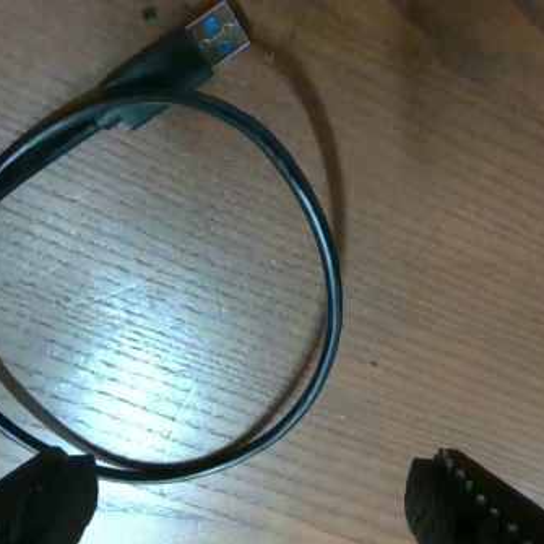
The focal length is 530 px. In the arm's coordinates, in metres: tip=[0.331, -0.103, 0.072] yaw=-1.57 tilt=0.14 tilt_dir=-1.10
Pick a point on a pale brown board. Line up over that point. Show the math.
Pale brown board: at (526, 137)
Spot straight below the gripper: (218, 299)
Error right in the image ≈ 0.094 m
Error up in the image ≈ 0.052 m
Image right, in the arm's axes = (cos(yaw), sin(yaw)) = (cos(-1.57), sin(-1.57)) = (0.001, -1.000)
Image up, in the arm's axes = (-sin(yaw), cos(yaw)) = (1.000, 0.001)
Move = error right · image right + error up · image up = 0.094 · (0.001, -1.000) + 0.052 · (1.000, 0.001) = (0.052, -0.094) m
Target = tip + move = (0.331, -0.103) + (0.052, -0.094) = (0.383, -0.197) m
Distance to move = √(0.052² + (-0.094)²) = 0.107 m
Lined up before the move (within 0.02 m)? 0.107 ≥ 0.02, so no
